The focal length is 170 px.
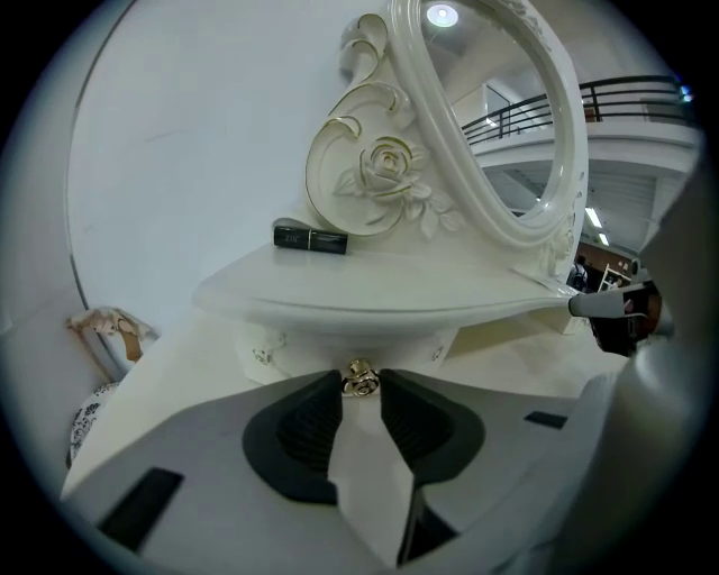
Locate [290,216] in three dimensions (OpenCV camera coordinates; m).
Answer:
(-0.072, -0.073, 0.165)

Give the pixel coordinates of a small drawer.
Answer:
[320, 343]

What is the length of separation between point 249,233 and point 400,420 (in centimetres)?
21.9

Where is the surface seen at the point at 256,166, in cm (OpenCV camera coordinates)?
(-10.9, -12.8, 14.5)

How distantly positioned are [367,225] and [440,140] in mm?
133

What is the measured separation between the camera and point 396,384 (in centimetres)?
7.8

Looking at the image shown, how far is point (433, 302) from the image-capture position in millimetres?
90

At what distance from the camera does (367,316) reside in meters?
0.083

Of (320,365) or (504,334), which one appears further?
(504,334)

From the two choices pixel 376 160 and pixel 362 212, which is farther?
pixel 362 212

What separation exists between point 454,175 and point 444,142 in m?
0.042

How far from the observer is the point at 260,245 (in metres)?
0.176

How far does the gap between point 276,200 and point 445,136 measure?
0.668 ft

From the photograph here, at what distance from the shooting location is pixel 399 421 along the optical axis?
0.244ft

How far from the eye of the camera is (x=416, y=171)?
0.552 feet

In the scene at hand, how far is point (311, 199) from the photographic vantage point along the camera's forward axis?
0.159 m

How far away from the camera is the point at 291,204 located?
163 millimetres
